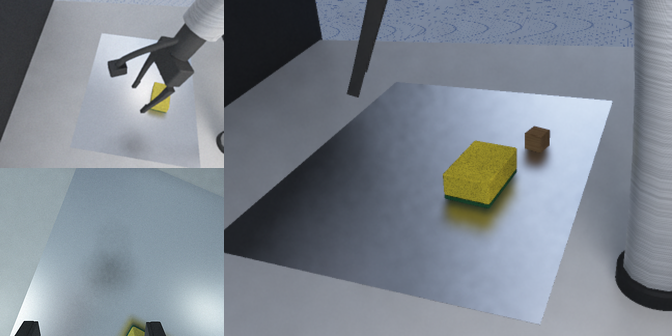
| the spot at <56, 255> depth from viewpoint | 12.8 in |
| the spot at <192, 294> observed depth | 12.9 in |
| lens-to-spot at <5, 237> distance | 12.8 in |
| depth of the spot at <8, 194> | 12.6 in |
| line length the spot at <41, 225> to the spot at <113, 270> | 5.7 in |
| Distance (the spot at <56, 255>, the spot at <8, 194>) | 5.0 in |
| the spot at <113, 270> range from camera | 12.8 in |
